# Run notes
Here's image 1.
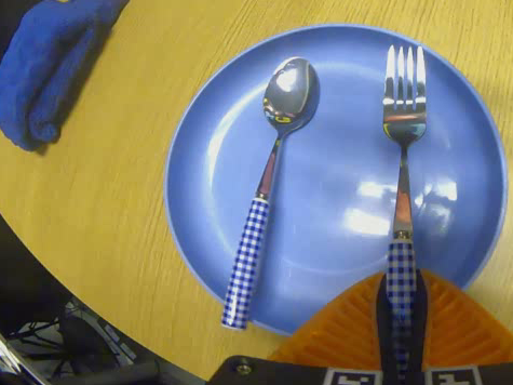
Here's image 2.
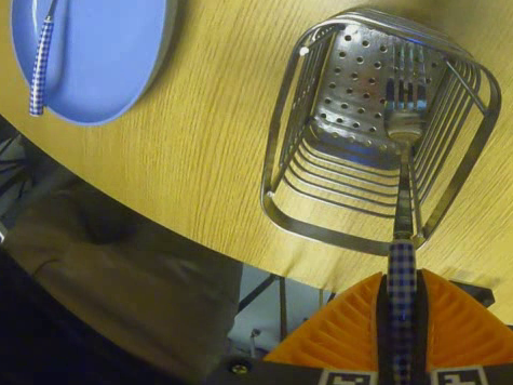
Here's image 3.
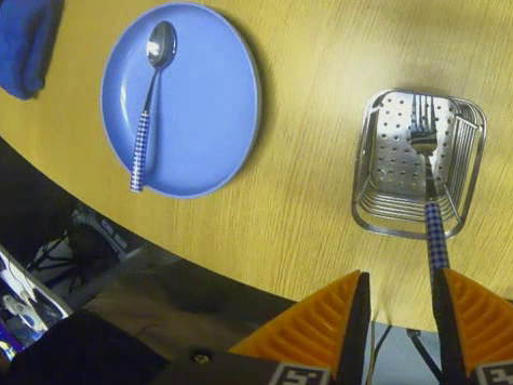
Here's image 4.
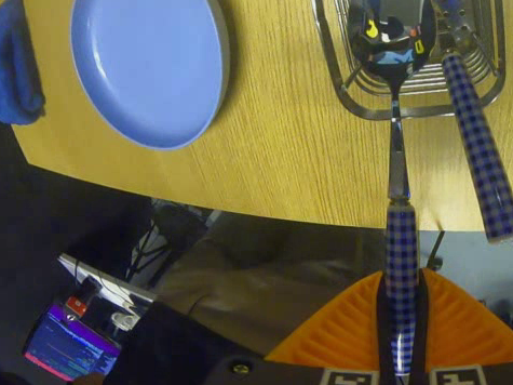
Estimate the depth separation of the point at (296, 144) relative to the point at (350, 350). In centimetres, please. about 21.4 cm
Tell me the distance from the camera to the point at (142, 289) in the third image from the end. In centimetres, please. about 40.4 cm
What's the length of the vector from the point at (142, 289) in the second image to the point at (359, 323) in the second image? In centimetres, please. about 35.7 cm
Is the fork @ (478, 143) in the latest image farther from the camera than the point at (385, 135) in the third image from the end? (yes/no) no
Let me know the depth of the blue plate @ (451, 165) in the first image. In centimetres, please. about 17.6 cm
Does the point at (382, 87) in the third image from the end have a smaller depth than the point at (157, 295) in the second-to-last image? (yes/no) yes
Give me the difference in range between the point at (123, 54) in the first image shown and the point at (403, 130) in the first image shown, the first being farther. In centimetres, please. about 15.1 cm
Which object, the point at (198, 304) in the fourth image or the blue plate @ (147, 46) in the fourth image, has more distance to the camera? the point at (198, 304) in the fourth image
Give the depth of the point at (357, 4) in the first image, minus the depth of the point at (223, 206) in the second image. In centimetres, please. -8.4 cm
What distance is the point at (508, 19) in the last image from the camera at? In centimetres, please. about 15.3 cm
